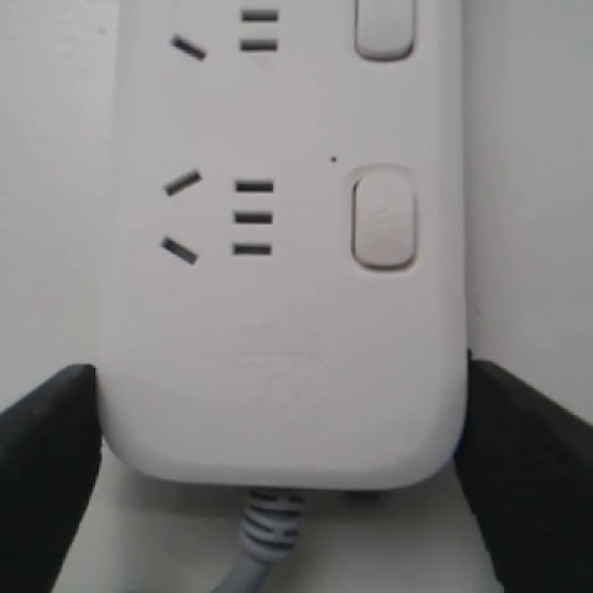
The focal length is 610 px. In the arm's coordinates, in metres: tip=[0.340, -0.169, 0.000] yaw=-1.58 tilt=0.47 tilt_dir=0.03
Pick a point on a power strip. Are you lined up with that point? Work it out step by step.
Power strip: at (278, 283)
Going straight down, the gripper lands at: (282, 431)
Error right in the picture: about -0.001 m
Error up in the picture: about 0.028 m
Picture right, in the arm's axes = (cos(yaw), sin(yaw)) = (cos(-1.58), sin(-1.58)) = (-0.009, -1.000)
Picture up, in the arm's axes = (-sin(yaw), cos(yaw)) = (1.000, -0.009)
Move = error right * picture right + error up * picture up = -0.001 * (-0.009, -1.000) + 0.028 * (1.000, -0.009) = (0.028, 0.001) m
Goal = tip + move = (0.340, -0.169) + (0.028, 0.001) = (0.368, -0.168) m
Distance to move = sqrt(0.028^2 + 0.001^2) = 0.028 m
Lined up (within 0.02 m)? 0.028 >= 0.02, so no
